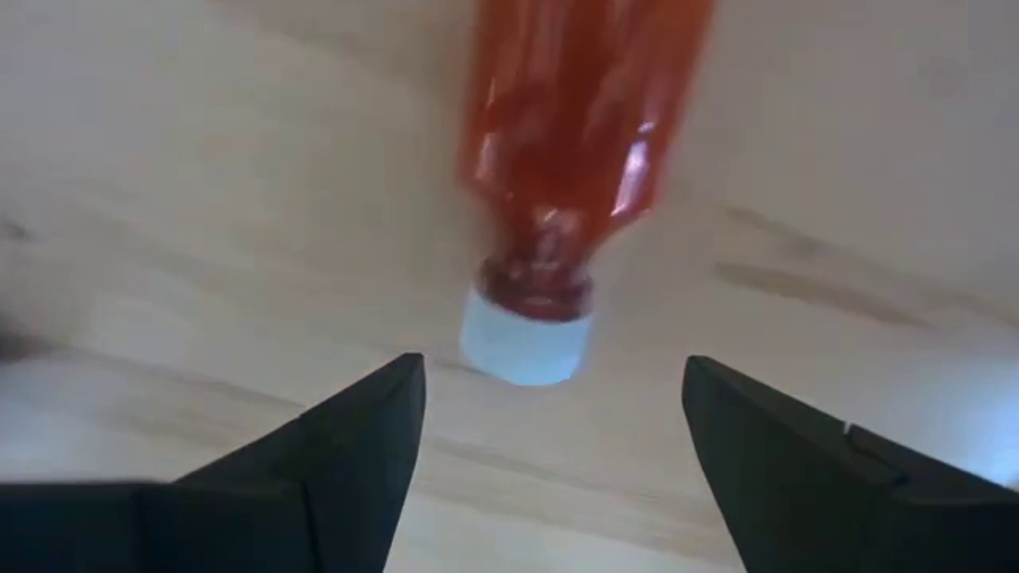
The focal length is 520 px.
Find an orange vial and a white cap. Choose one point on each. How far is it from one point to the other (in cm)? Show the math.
Orange vial: pixel (585, 62), depth ≈ 8.9 cm
White cap: pixel (526, 350), depth ≈ 11.1 cm
Offset across the image ≈ 5.4 cm
Depth offset = 11.1 - 8.9 = 2.2 cm
Straight-line distance = √(offset across the image² + depth offset²) = √(5.4² + 2.2²) = 5.8 cm
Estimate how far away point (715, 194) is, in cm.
12.3
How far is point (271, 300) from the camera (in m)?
0.127
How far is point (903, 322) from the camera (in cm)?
14.1
